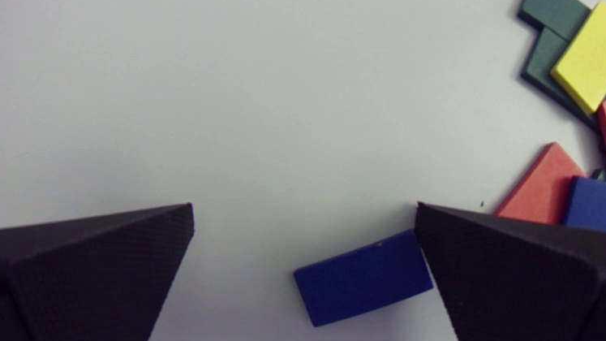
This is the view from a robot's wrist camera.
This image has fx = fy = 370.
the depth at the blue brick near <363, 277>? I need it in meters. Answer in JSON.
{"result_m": 0.115}
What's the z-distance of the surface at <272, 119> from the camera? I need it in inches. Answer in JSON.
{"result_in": 5.1}
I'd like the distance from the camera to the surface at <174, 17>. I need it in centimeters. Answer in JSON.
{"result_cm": 13.9}
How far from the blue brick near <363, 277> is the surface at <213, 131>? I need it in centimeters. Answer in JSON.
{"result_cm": 7.3}
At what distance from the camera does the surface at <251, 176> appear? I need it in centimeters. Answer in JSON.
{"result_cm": 12.9}
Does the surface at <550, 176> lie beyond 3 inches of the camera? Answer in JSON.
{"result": true}
